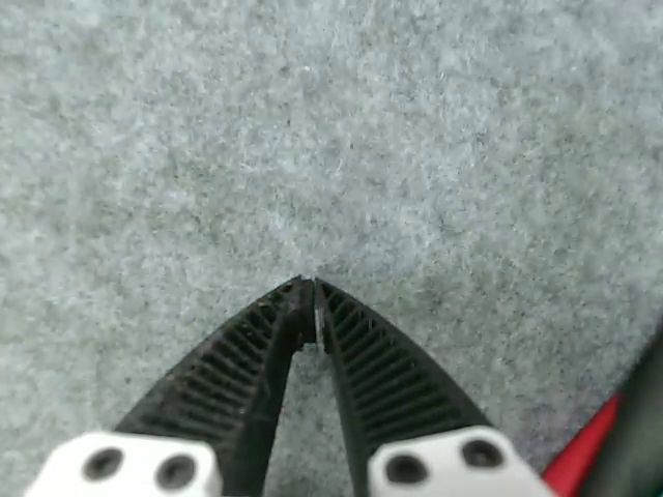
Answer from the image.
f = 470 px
how far between the surface at <181, 167> and the surface at <144, 367>
In metres, please. Round it. Answer in a sentence.
Answer: The straight-line distance between the surface at <181, 167> and the surface at <144, 367> is 0.06 meters.
depth from camera for the surface at <286, 261>
In metres, please. Round it. Answer in a sentence.
Answer: The surface at <286, 261> has a depth from the camera of 0.14 meters.
which one is more distant the surface at <181, 167> or the surface at <199, 463>
Answer in a sentence.
Answer: Of the surface at <181, 167> and the surface at <199, 463>, the one with the larger depth is the surface at <181, 167>.
Measure how far the surface at <180, 462> and the surface at <24, 167> are from each other. In metres, please. Round it. Answer in a sentence.
Answer: The Euclidean distance from the surface at <180, 462> to the surface at <24, 167> measures 0.09 meters.
is the surface at <180, 462> nearer to camera compared to the surface at <144, 367>
Answer: Yes
Give me the range from the camera to the surface at <24, 167>. In metres, please. Round it. Answer in a sentence.
Answer: The camera sees the surface at <24, 167> at a depth of 0.13 meters.
